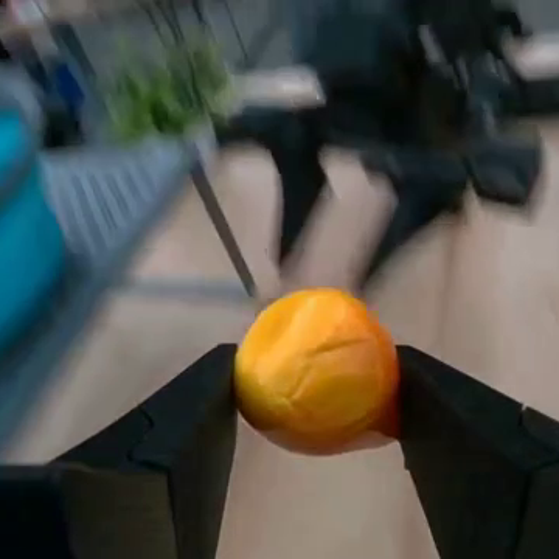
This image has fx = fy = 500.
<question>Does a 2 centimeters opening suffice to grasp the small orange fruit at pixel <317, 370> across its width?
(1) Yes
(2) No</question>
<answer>2</answer>
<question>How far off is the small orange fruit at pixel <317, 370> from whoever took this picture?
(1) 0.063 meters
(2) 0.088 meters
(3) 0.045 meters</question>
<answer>2</answer>
